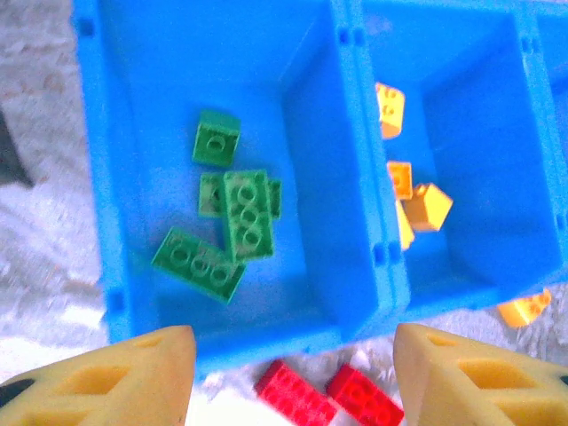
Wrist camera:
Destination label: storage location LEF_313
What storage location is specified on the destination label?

The specified storage location is LEF_313.

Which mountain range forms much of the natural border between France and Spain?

The Pyrenees

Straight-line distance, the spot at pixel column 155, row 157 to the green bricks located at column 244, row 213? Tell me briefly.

Around 3.5 inches, point to point.

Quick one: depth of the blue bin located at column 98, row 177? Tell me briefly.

Its depth is about 6.5 inches.

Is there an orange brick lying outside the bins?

Yes, there is

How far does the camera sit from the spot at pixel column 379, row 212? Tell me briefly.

About 8.2 inches.

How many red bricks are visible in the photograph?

Two red bricks

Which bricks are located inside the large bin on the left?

The green bricks are inside the bin on the left.

